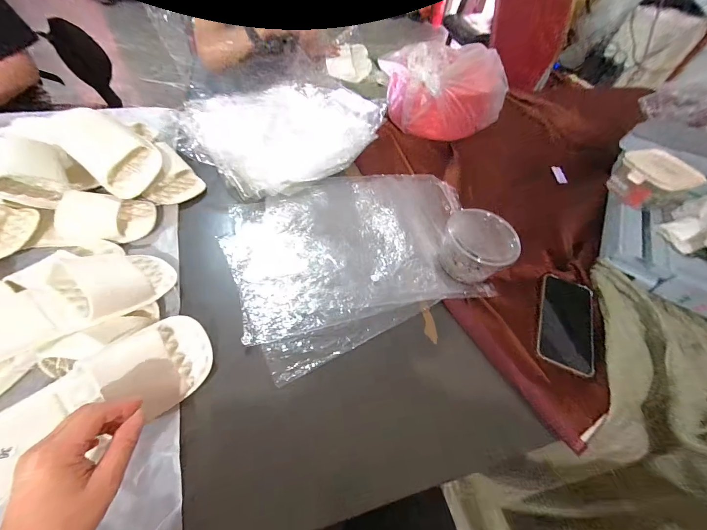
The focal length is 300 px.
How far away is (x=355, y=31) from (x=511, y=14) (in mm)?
1101

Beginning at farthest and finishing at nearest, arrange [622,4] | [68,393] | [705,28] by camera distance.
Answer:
[622,4]
[705,28]
[68,393]

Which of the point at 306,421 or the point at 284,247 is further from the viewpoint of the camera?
the point at 284,247

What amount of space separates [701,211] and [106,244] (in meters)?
1.041

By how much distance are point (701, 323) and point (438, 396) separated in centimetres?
48.2

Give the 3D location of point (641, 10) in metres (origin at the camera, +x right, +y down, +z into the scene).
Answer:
(1.663, -1.471, 1.736)

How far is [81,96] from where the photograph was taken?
1.088 metres

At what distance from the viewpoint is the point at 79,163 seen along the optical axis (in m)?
0.528

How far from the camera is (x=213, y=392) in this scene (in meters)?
0.387

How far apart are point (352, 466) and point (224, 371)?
233 mm

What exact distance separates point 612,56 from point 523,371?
2.507 meters

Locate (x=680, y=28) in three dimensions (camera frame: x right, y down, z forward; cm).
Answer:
(180.9, -130.6, 166.3)

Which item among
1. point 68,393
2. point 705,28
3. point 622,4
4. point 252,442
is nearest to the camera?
point 68,393

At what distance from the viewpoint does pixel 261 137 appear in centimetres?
61.9

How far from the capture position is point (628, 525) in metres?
0.463

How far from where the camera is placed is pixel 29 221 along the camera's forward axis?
19.36 inches

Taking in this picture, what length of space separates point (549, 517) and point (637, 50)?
2.441 metres

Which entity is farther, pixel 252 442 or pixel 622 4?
pixel 622 4

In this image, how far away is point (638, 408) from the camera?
0.406 meters

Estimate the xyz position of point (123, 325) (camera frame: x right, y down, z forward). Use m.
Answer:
(-0.306, 0.080, 0.401)

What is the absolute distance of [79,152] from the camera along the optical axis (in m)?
0.524

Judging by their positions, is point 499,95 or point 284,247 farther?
point 499,95

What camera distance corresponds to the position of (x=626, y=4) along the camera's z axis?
1834mm
